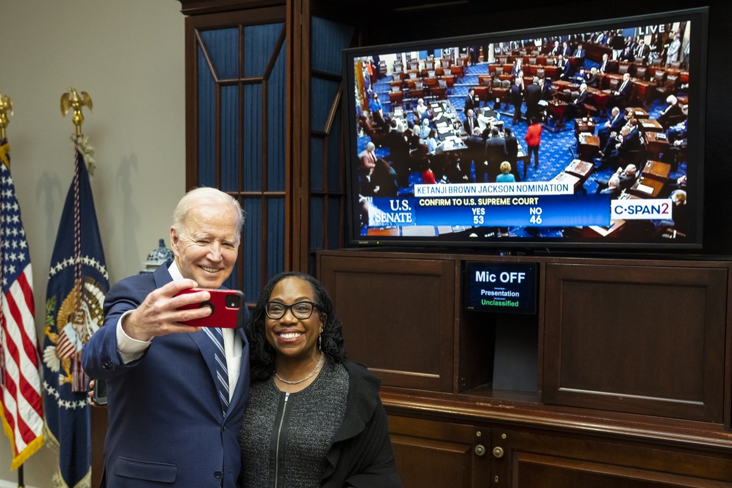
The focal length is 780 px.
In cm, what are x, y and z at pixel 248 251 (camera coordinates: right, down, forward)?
(-50, 3, 330)

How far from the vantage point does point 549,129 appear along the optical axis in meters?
2.74

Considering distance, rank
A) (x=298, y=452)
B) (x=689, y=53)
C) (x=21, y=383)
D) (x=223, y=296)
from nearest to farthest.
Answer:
1. (x=223, y=296)
2. (x=298, y=452)
3. (x=689, y=53)
4. (x=21, y=383)

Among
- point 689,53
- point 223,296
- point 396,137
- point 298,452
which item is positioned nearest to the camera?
point 223,296

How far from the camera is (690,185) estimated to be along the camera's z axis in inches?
99.9

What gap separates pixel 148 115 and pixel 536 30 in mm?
2219

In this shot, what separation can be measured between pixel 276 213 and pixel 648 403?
1.59 meters

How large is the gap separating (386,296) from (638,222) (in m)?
0.94

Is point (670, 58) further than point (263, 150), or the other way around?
point (263, 150)

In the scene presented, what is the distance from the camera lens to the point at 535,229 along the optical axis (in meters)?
2.81

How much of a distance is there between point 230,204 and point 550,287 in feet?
4.23

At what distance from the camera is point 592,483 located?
8.39 feet

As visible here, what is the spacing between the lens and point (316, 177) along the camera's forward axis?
3.16 m

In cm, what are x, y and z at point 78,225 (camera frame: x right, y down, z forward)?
(-147, -9, 399)

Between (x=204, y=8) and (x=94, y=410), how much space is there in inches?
71.0

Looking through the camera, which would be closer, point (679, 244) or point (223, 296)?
point (223, 296)

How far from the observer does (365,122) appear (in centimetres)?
305

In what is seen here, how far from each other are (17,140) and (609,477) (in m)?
3.64

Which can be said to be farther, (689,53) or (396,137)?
(396,137)

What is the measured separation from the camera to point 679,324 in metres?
2.52

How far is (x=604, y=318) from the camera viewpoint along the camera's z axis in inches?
103

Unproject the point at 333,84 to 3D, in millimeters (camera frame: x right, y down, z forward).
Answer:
(-132, -656, 3221)

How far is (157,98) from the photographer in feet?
13.4
